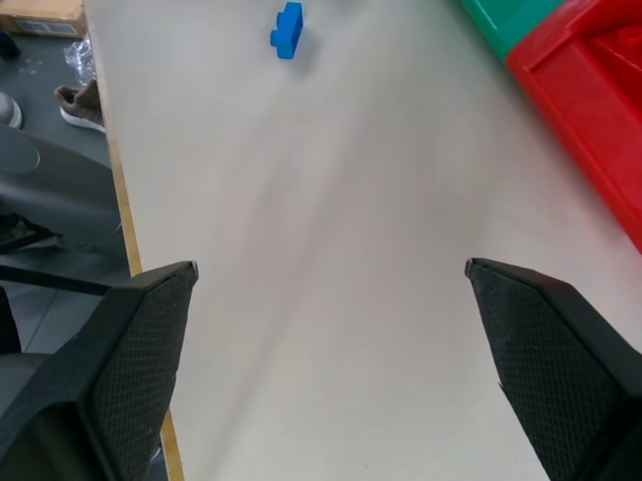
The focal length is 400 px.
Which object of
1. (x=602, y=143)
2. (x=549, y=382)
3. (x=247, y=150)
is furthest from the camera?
(x=247, y=150)

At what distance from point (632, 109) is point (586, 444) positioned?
0.165 m

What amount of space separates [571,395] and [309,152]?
0.176m

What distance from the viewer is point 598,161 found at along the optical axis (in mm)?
176

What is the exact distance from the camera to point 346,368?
0.565ft

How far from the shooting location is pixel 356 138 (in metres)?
0.219

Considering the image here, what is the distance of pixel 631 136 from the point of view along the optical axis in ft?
0.548

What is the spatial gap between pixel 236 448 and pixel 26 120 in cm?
121.2

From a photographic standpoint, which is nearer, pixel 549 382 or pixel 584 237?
pixel 549 382

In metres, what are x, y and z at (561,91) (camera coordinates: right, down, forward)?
(0.114, -0.069, 0.181)

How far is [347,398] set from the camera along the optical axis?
0.549 ft

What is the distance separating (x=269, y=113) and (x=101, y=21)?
5.79 inches

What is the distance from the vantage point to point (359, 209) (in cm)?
20.2

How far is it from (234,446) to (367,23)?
0.821 ft

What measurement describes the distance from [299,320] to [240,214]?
64mm

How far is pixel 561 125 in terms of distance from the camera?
18.4cm

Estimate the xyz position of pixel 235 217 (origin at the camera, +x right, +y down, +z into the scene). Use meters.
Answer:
(-0.042, -0.011, 0.206)

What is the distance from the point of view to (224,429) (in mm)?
168

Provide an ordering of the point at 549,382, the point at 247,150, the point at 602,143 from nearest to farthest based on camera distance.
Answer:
the point at 549,382 < the point at 602,143 < the point at 247,150

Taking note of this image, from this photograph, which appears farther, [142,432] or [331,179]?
[331,179]

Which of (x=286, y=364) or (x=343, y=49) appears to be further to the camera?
(x=343, y=49)

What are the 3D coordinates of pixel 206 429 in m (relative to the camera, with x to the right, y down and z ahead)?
(-0.047, 0.081, 0.168)

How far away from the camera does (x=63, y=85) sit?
1079 mm
